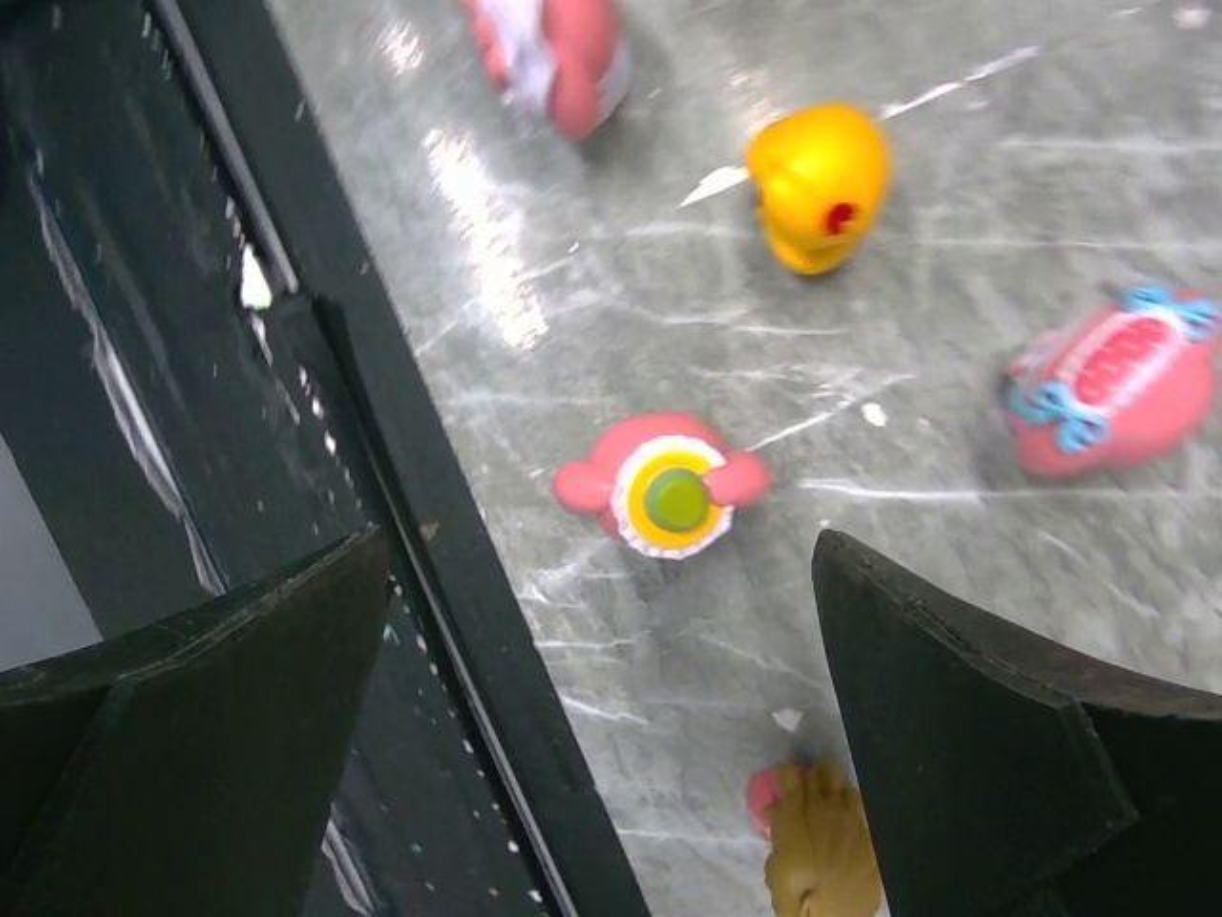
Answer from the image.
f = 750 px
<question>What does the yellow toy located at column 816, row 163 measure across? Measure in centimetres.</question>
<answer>roughly 3.3 centimetres</answer>
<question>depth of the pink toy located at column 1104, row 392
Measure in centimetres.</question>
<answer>roughly 17.9 centimetres</answer>
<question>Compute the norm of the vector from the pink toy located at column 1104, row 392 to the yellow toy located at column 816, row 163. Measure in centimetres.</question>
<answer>roughly 8.9 centimetres</answer>
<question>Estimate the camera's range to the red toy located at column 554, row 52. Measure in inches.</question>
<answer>roughly 7.3 inches</answer>
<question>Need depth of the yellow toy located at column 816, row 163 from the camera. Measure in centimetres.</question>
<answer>roughly 18.1 centimetres</answer>
